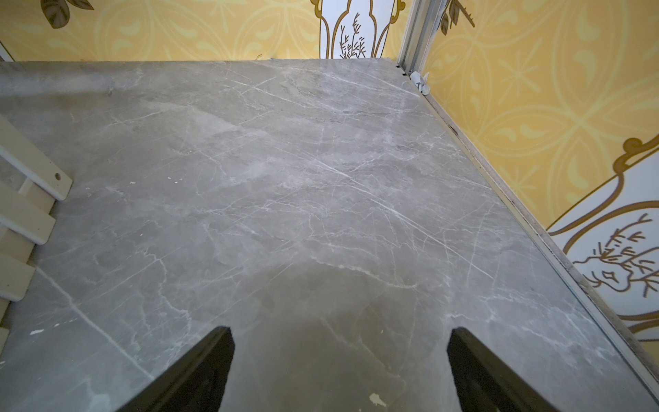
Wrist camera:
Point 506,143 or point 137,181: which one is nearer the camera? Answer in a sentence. Of point 506,143 and point 137,181, the shallower in depth is point 137,181.
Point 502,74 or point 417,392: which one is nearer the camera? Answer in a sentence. Of point 502,74 and point 417,392, the shallower in depth is point 417,392.
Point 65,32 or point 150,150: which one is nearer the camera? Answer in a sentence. Of point 65,32 and point 150,150, the shallower in depth is point 150,150.
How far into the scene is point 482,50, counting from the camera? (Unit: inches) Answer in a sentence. Point 482,50 lies at roughly 13.1 in from the camera.
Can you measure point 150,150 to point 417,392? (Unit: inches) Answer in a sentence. Measured point to point, point 150,150 and point 417,392 are 12.0 in apart.
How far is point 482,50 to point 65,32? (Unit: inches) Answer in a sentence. distance from point 482,50 to point 65,32 is roughly 23.0 in
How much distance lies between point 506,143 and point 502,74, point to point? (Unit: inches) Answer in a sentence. Measured in 3D, the distance from point 506,143 to point 502,74 is 3.4 in.
